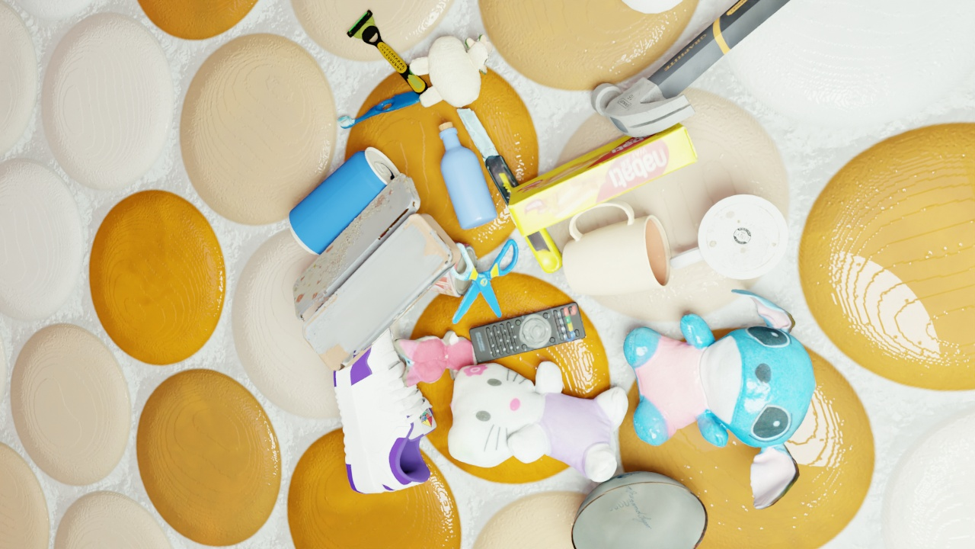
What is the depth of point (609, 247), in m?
0.737
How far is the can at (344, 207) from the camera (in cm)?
90.2
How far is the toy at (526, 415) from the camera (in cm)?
82.3
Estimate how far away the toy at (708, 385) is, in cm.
74.6
